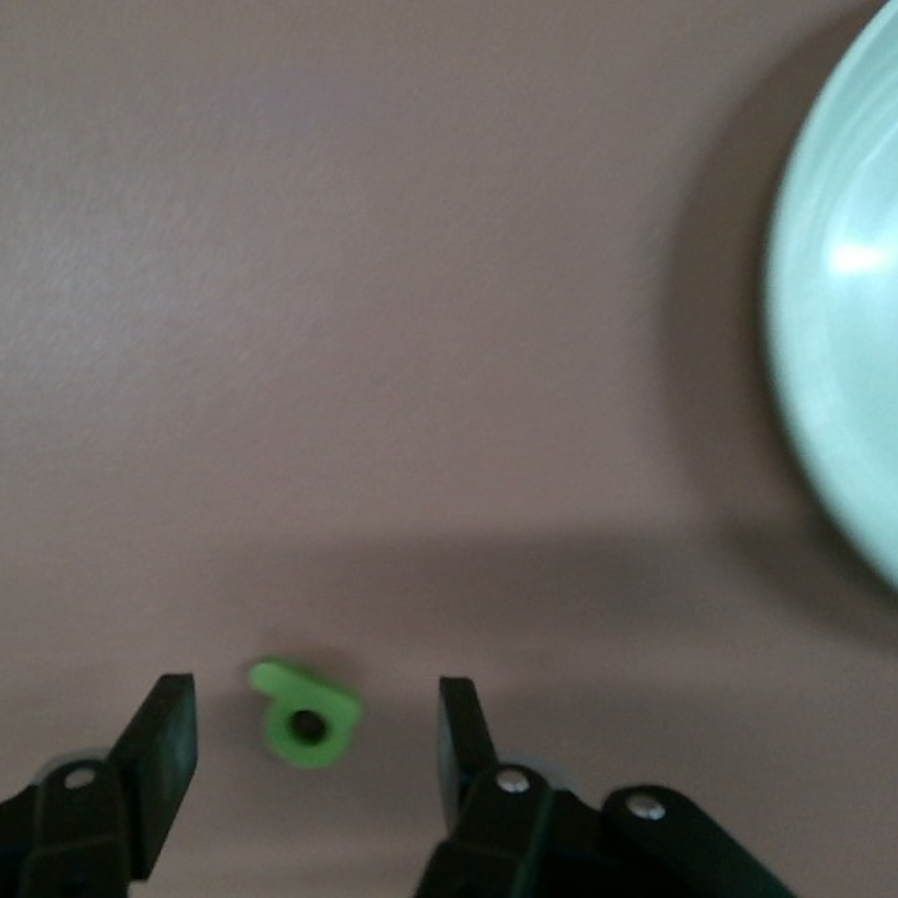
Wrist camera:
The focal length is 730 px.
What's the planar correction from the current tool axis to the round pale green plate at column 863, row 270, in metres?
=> 0.147 metres right, 0.105 metres up.
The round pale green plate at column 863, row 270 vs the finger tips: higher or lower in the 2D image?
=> Higher.
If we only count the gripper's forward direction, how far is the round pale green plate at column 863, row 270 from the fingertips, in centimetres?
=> Around 4.3 centimetres.
